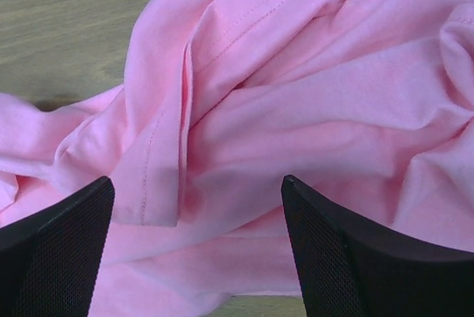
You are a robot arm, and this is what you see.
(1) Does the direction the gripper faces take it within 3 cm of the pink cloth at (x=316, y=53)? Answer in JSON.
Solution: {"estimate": false}
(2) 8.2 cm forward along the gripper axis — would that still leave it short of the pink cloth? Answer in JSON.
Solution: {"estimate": false}
